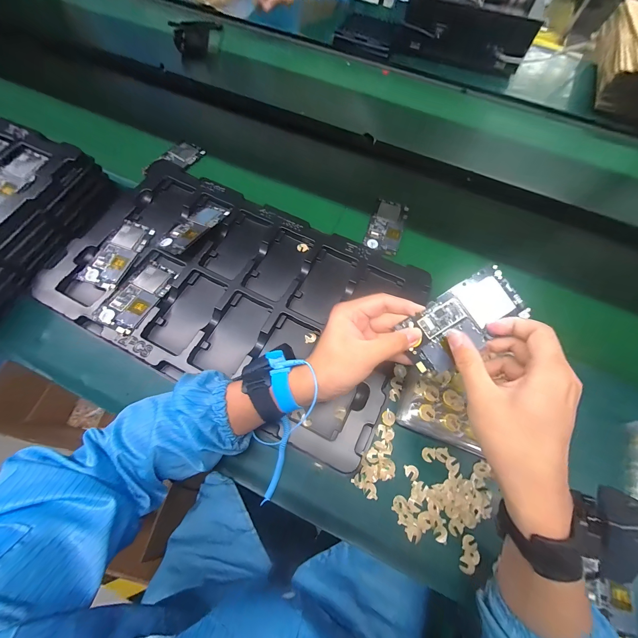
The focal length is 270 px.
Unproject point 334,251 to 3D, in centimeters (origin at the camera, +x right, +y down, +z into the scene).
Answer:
(2.7, -11.7, 46.8)

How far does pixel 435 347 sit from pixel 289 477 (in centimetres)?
24.9

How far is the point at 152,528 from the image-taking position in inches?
21.90

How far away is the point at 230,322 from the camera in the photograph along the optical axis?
427 millimetres

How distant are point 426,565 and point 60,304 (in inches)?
24.02

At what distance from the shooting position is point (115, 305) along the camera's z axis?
409 mm

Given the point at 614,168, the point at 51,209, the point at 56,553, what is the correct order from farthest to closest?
the point at 614,168
the point at 51,209
the point at 56,553

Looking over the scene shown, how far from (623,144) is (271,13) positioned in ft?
3.147

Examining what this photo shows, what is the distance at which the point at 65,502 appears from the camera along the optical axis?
0.233m

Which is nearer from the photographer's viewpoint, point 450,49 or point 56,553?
point 56,553

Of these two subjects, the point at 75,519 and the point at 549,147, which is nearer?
the point at 75,519

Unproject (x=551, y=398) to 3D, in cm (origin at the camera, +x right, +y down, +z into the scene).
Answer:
(17.7, 6.0, 20.6)

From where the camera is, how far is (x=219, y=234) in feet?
1.535

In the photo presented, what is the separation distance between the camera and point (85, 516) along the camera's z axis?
0.234 m

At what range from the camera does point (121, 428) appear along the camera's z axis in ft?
0.979

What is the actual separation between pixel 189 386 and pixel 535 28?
1.077m

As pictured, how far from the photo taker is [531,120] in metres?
0.700

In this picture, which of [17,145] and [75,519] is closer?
[75,519]

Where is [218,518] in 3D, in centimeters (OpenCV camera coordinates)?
(-17.0, 33.6, 45.5)

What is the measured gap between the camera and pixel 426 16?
0.685 m

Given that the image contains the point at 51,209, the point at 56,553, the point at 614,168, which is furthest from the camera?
the point at 614,168

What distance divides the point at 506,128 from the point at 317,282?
72.4 cm

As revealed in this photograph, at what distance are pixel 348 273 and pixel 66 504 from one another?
0.424 metres
